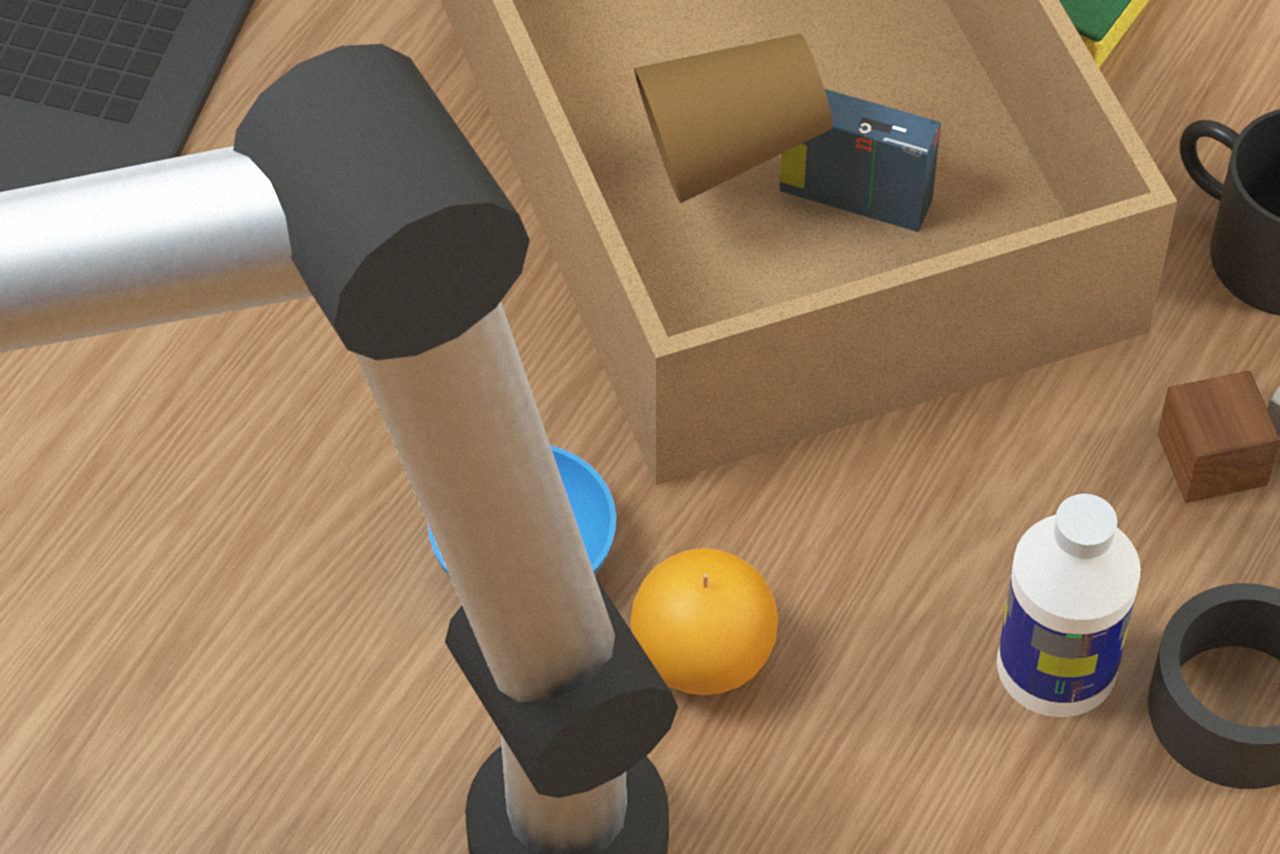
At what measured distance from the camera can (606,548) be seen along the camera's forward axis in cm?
172.3

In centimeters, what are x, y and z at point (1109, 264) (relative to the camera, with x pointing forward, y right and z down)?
(177.5, 25.7, -8.9)

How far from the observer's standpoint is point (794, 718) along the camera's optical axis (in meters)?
1.705

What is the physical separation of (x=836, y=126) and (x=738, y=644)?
13.23 inches

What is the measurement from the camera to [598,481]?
1.747 metres

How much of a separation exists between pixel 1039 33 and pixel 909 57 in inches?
5.21

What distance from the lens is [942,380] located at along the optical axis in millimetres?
1809

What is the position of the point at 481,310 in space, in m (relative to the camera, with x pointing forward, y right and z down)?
(1.189, -0.058, -0.043)

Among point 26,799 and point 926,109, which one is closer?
point 26,799

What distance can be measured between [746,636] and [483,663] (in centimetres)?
20.4

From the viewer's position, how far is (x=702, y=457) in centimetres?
178.4

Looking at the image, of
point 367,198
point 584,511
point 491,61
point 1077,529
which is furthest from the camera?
point 491,61

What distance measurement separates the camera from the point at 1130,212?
1744mm

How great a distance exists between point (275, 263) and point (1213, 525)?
759 mm

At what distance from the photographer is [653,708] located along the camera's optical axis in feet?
4.935

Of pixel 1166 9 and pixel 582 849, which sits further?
pixel 1166 9

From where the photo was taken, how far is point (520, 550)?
1.359 meters
